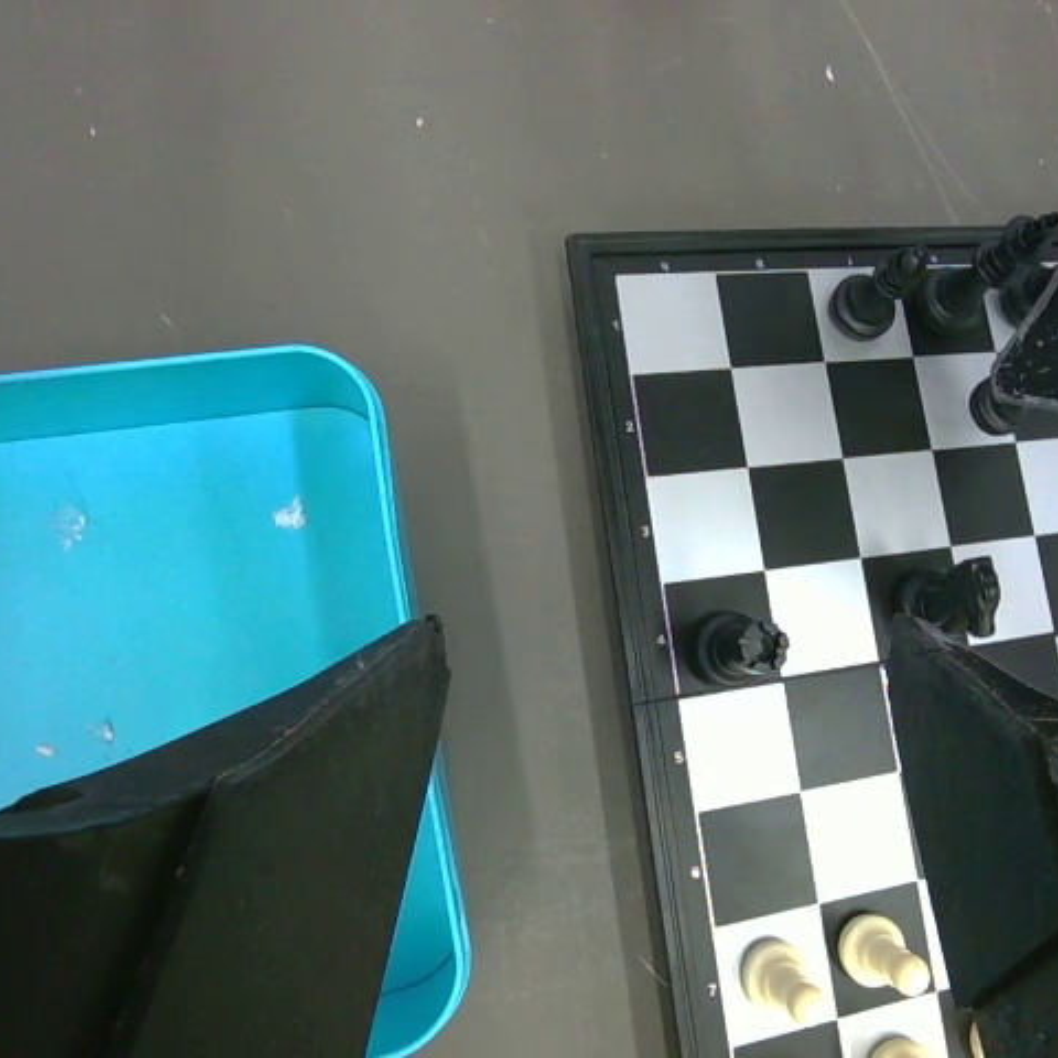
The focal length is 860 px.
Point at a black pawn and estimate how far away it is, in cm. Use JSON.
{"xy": [862, 298], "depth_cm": 30.0}
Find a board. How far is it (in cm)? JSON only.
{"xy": [790, 463], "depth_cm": 29.6}
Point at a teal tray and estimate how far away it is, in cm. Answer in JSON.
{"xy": [168, 530], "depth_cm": 26.4}
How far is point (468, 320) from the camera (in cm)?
30.0
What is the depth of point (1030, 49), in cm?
38.2
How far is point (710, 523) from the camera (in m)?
0.286
